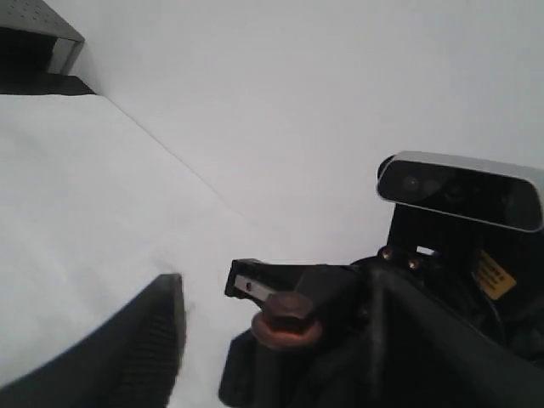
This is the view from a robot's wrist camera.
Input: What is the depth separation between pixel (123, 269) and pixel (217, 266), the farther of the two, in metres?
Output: Approximately 0.105 metres.
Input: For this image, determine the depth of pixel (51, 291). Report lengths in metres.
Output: Roughly 0.403 metres.
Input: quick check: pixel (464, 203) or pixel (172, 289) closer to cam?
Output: pixel (172, 289)
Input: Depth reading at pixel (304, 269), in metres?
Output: Around 0.195 metres.
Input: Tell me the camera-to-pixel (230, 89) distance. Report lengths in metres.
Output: Somewhere near 0.680 metres.
